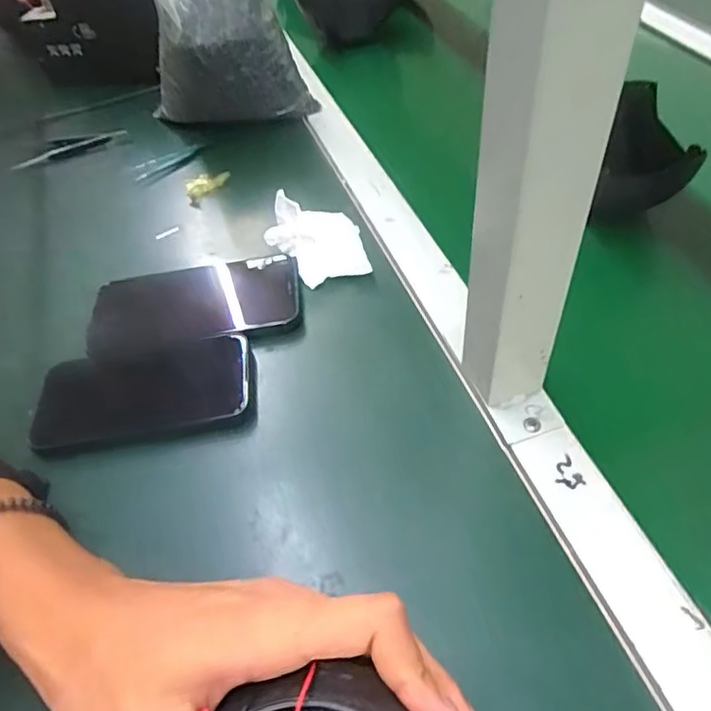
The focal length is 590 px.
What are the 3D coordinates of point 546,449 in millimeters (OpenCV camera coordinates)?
(116, 57, 357)

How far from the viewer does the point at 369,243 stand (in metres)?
0.482

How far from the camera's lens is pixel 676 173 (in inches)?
17.11

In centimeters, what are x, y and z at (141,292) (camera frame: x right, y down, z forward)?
(-17.3, -5.2, 47.1)

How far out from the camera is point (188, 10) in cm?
54.4

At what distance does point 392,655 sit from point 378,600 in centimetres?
1.9

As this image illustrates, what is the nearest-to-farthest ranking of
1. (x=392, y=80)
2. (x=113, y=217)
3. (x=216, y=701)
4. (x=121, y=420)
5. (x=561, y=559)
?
(x=216, y=701), (x=561, y=559), (x=121, y=420), (x=113, y=217), (x=392, y=80)

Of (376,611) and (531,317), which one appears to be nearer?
(376,611)

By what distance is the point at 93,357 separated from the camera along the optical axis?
0.430 metres

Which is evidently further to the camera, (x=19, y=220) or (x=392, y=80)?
(x=392, y=80)

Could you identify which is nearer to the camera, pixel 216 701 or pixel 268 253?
pixel 216 701

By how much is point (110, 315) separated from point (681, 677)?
428mm

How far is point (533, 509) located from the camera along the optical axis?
34.0 cm

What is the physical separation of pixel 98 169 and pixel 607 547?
0.577 meters

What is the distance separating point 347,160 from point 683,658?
18.63 inches

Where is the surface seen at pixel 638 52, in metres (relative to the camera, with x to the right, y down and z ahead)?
(0.244, -0.263, 0.504)

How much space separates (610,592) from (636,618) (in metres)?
0.016

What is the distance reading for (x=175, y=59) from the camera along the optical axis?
57.3 cm

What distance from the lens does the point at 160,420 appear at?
15.04 inches

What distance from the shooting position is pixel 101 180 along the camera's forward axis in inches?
23.31

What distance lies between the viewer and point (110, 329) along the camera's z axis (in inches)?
17.59

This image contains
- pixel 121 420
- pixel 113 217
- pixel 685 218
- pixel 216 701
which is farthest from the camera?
pixel 113 217
